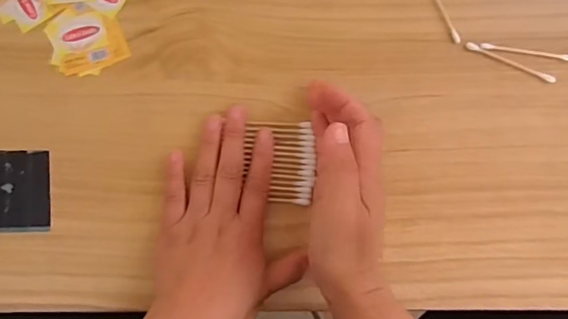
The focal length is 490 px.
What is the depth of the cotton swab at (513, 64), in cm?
37.2
